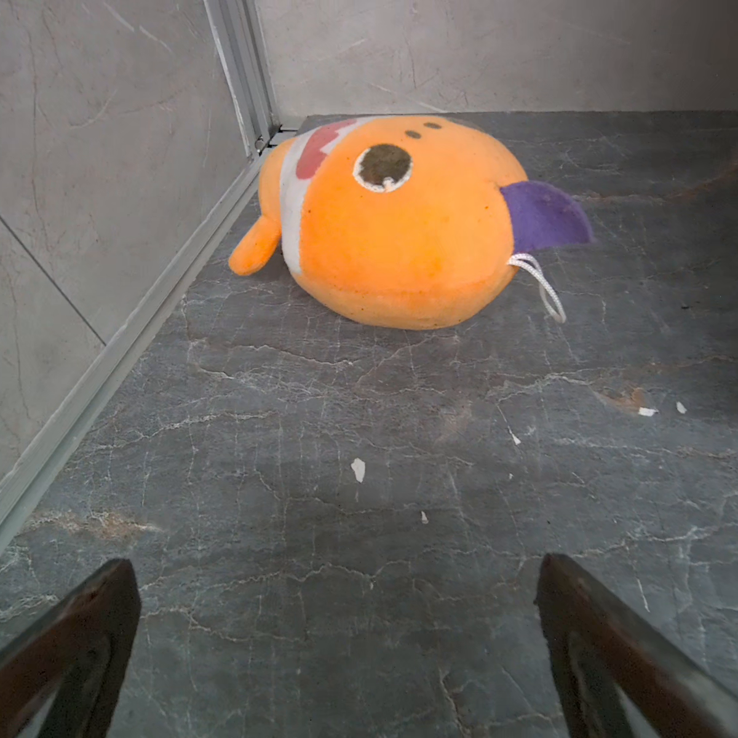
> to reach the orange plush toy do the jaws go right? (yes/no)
Yes
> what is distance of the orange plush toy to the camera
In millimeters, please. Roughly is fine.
About 162 mm from the camera.
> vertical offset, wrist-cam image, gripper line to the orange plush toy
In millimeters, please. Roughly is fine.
Moving 51 mm up aligns it.
